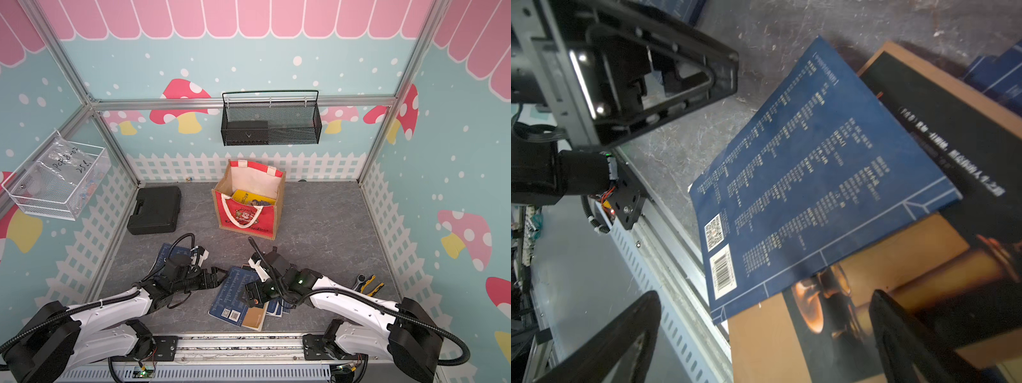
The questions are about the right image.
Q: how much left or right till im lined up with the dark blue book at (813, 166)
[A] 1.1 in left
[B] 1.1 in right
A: [B] 1.1 in right
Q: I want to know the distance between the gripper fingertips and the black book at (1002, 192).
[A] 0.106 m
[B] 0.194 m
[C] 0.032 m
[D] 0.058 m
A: [A] 0.106 m
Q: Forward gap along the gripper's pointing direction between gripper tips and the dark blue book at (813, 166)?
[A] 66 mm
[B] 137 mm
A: [A] 66 mm
